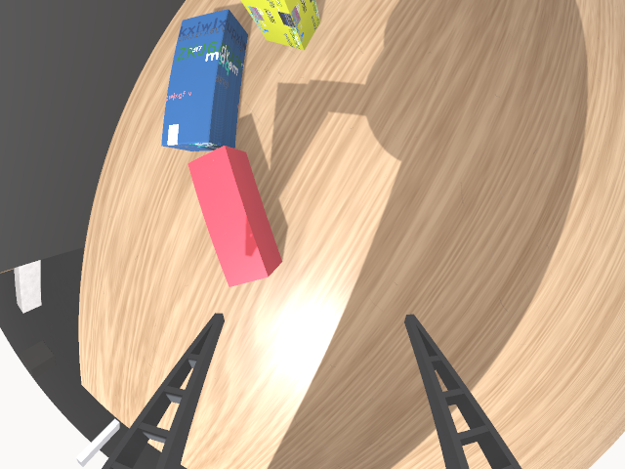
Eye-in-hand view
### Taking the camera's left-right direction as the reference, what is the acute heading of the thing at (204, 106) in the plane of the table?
86°

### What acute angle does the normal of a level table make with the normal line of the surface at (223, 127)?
90°

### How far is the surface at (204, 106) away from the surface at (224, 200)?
6 cm

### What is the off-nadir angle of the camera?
13°

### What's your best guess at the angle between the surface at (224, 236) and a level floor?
0°

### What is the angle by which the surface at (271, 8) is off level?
90°

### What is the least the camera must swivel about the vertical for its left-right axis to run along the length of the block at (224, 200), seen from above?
72°

